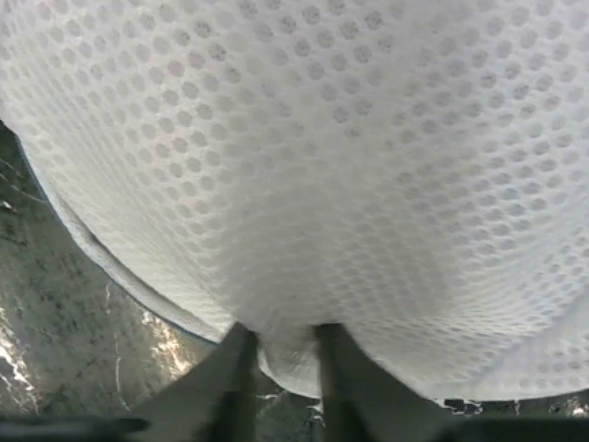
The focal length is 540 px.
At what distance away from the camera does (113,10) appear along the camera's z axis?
9.9cm

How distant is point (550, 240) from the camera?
0.112 metres

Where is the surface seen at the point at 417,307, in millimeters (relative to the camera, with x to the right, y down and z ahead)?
(29, 20, 124)

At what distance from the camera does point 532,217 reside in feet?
0.353

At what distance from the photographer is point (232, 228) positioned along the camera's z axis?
11.3cm

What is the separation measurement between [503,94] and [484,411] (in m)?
0.115

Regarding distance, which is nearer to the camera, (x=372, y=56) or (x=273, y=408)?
(x=372, y=56)

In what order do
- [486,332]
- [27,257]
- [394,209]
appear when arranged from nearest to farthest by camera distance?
[394,209] → [486,332] → [27,257]

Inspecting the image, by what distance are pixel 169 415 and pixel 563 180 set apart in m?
0.084

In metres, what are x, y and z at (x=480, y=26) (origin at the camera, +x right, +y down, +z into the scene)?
(0.031, -0.032, 0.091)

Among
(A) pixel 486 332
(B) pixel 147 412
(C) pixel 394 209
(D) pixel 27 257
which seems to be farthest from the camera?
(D) pixel 27 257

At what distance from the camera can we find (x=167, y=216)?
116mm

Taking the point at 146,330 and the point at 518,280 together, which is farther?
the point at 146,330

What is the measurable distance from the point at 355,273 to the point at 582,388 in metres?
0.067

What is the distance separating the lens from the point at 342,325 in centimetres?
12.9

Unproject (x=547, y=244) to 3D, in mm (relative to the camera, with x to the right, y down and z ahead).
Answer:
(54, 5, 113)

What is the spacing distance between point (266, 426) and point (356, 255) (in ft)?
0.289

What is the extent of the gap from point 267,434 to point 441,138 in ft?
0.395

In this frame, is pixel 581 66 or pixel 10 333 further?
pixel 10 333

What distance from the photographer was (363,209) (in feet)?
0.359

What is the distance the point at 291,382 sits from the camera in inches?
5.63

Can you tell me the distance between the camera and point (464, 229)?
0.110 m

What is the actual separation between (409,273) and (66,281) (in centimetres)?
10.4
